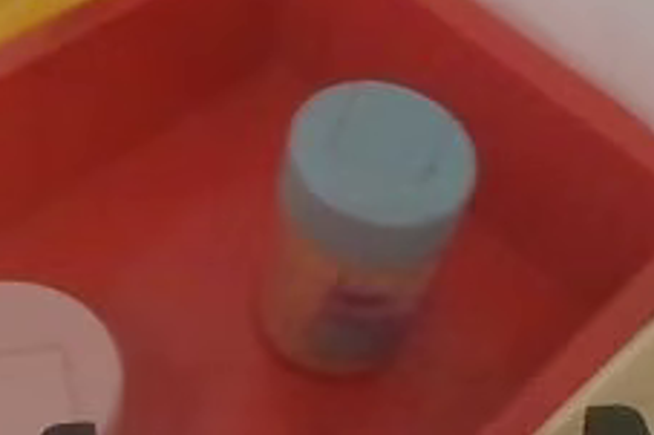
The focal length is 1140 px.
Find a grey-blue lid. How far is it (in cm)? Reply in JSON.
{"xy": [378, 180], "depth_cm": 28.9}
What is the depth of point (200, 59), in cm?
38.1
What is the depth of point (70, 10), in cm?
33.0
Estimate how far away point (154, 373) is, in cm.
33.9
